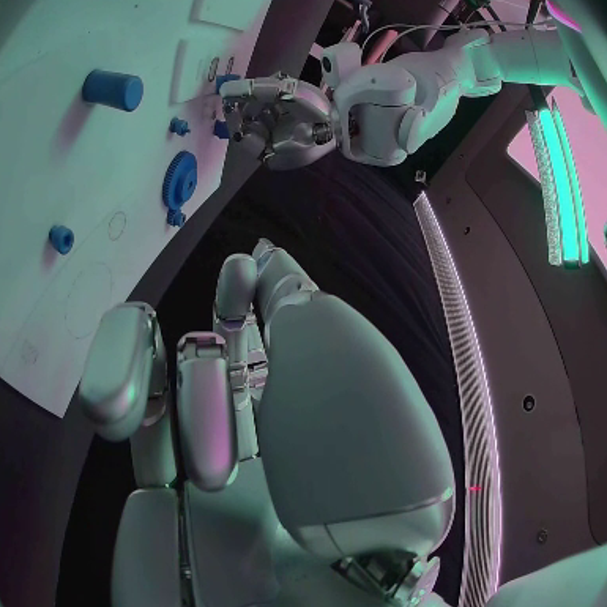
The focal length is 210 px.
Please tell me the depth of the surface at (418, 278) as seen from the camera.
1488 mm
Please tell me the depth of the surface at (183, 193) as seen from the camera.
227 mm
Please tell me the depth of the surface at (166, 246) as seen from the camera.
292 mm
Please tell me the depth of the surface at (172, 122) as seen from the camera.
167 mm
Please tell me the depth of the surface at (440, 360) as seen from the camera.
1190 mm
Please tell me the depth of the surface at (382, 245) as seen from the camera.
1367 mm
